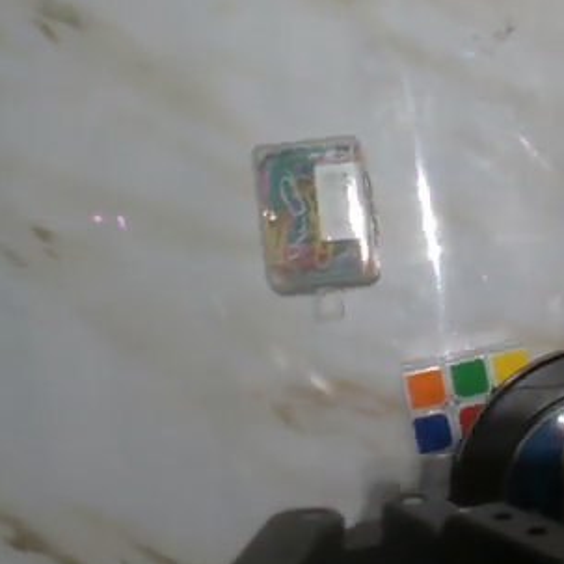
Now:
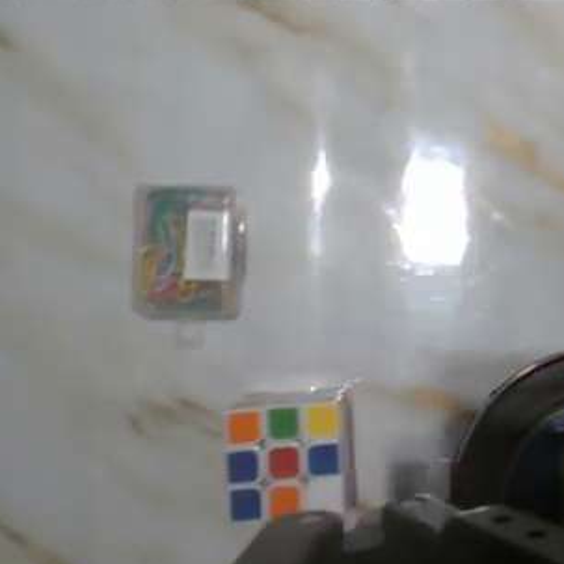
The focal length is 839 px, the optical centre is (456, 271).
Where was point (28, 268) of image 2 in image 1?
[140, 260]
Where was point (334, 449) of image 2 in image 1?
hidden
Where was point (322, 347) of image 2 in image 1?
[475, 301]
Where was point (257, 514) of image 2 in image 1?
hidden
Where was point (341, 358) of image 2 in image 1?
[497, 310]
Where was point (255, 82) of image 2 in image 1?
[359, 22]
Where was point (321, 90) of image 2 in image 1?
[432, 20]
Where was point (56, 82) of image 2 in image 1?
[142, 52]
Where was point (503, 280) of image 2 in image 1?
out of view
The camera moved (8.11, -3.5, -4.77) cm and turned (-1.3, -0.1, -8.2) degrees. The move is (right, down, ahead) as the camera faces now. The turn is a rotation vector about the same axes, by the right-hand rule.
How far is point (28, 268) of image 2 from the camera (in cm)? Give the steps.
Same point in image 1: (140, 260)
Lens distortion: small
Without the rotation = (140, 260) rotated by (1.3, 0.1, 8.2) degrees = (147, 196)
Disparity in x = 147 - 28 = 119 px
Pixels from centre = 147 - 456 = -309 px
Depth = (focal length · move right - pixels from centre · move ahead) / disparity = (839 · 8.11 - (-309) · (-4.77)) / 119 = (6804.29 - 1473.93) / 119 = 5330.36 / 119 = 44.8 cm
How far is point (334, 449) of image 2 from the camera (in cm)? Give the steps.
Same point in image 1: hidden, so can't triangulate
Depth ≈ 40.3 cm
